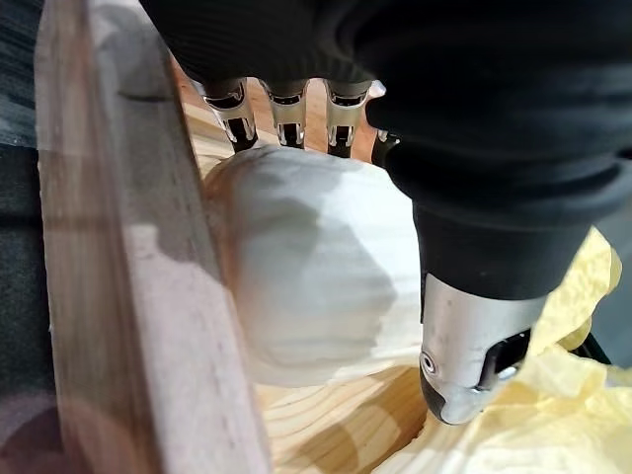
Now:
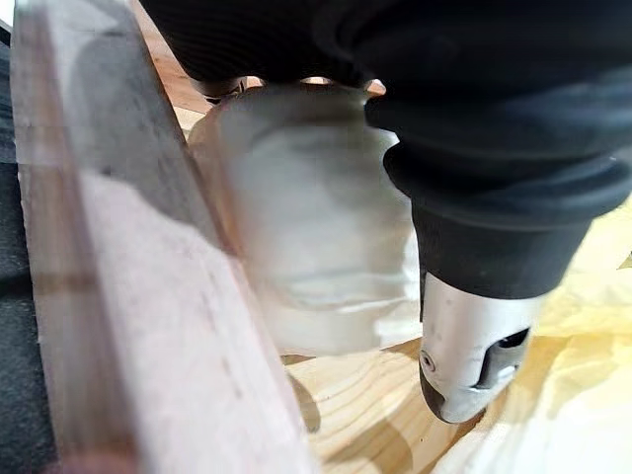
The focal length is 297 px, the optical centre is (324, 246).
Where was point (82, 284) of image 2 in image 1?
moved
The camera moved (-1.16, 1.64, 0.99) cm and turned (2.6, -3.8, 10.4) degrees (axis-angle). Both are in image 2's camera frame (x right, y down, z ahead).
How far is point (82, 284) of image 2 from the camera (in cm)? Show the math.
In image 1: it moved, so can't triangulate
Estimated depth ≈ 6.7 cm
